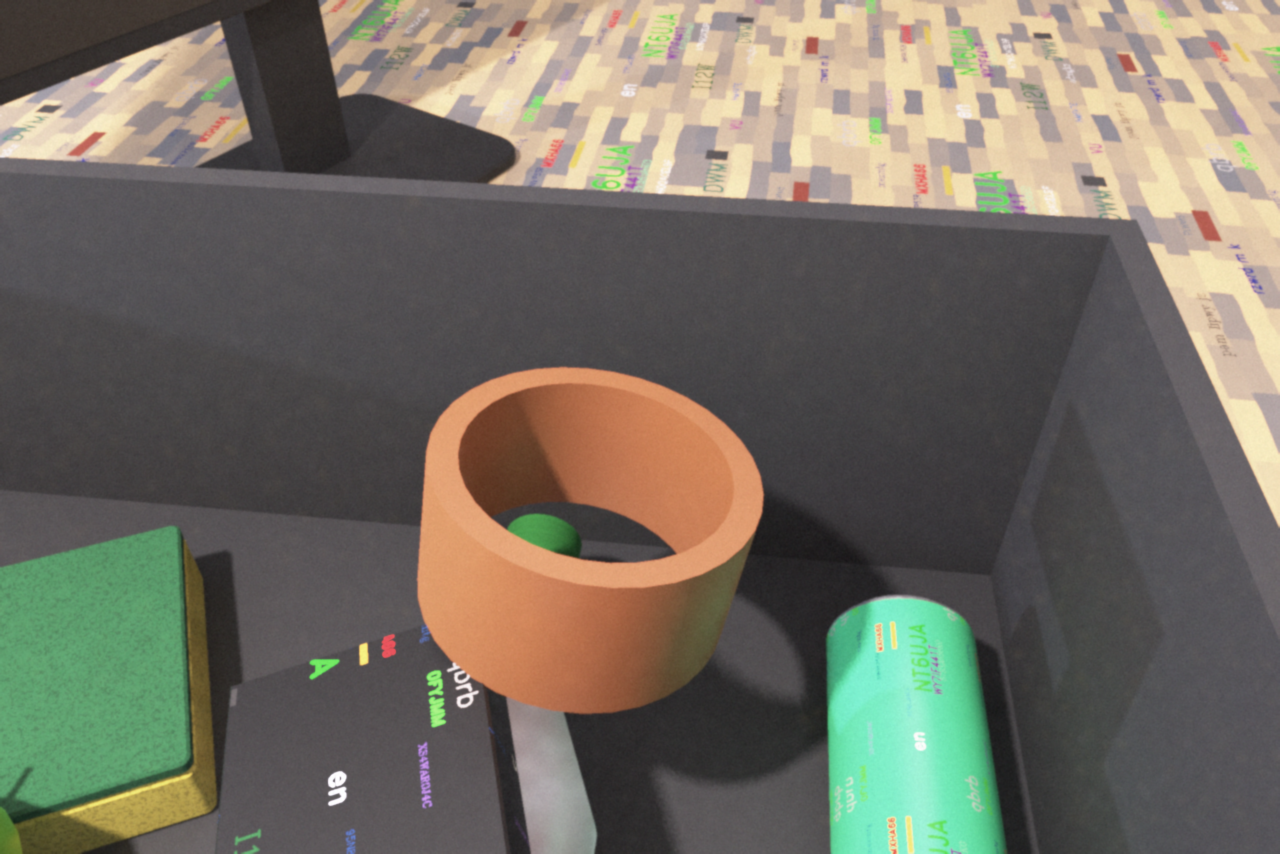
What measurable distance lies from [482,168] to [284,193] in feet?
1.156

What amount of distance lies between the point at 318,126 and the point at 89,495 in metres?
0.304

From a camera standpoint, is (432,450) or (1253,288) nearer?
(432,450)

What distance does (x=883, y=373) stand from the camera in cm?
37.0

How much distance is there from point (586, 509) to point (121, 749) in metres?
0.192

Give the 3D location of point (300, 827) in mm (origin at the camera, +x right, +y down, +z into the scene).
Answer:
(-84, 99, 252)

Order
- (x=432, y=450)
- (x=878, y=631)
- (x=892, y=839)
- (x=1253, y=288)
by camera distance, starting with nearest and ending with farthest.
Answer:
1. (x=432, y=450)
2. (x=892, y=839)
3. (x=878, y=631)
4. (x=1253, y=288)

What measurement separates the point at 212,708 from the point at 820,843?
23.0cm

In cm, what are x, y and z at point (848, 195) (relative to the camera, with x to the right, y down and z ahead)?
(13.8, -15.4, 67.9)

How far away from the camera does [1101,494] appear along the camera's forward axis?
0.314 m

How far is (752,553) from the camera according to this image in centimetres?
44.4

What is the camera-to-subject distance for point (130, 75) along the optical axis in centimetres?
82.6

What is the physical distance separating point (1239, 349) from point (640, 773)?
0.410 meters

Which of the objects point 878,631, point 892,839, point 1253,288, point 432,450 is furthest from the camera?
point 1253,288

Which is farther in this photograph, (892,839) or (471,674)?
(892,839)

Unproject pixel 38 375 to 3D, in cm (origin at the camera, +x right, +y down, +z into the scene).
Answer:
(-24.8, -2.1, 42.2)

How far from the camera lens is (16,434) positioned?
0.448 metres

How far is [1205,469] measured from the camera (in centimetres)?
24.7

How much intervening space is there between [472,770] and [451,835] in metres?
0.017

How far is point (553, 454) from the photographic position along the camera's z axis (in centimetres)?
32.4

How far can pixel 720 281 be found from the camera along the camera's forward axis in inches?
13.86

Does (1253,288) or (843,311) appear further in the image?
(1253,288)

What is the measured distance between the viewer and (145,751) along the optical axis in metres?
0.338
